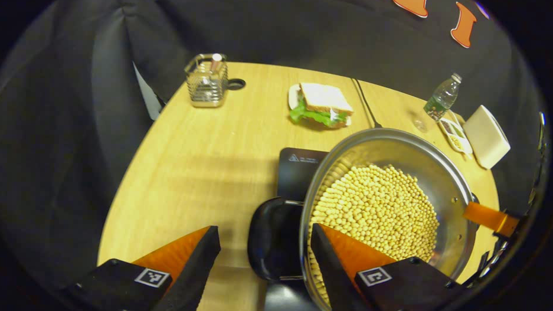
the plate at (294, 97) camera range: 430 millimeters
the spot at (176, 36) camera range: 463 millimeters
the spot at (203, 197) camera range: 267 millimeters
